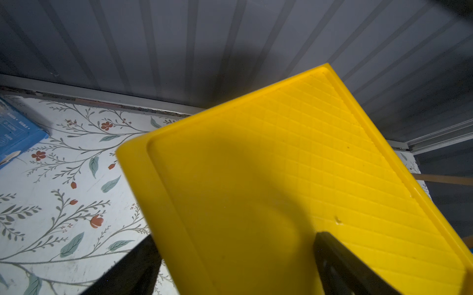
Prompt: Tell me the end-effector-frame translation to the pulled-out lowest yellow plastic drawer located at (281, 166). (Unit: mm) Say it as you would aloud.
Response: Twenty-nine millimetres right; thirty millimetres up; twenty-seven millimetres forward

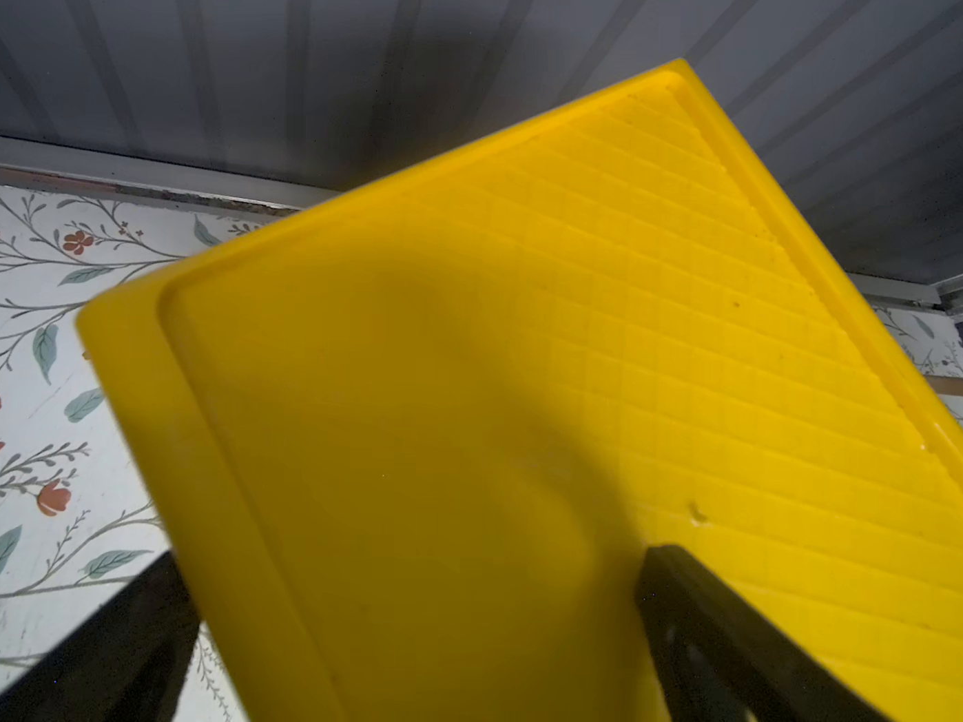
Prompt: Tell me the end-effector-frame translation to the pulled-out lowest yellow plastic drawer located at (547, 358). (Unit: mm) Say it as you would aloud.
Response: Thirty millimetres right; thirty-one millimetres up; twenty-seven millimetres forward

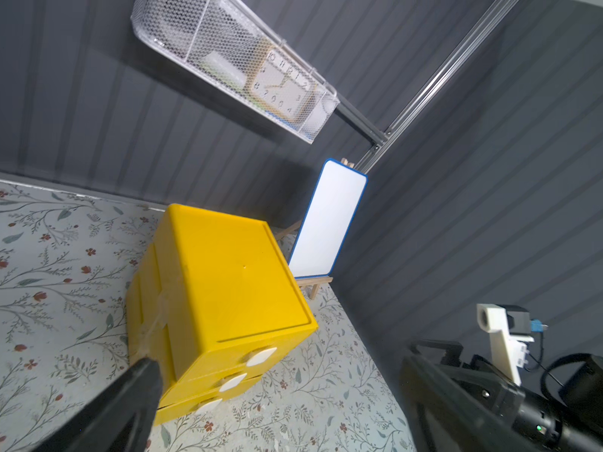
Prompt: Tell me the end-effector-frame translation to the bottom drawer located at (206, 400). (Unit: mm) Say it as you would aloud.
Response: One hundred five millimetres left; three hundred one millimetres down; one hundred sixty-five millimetres forward

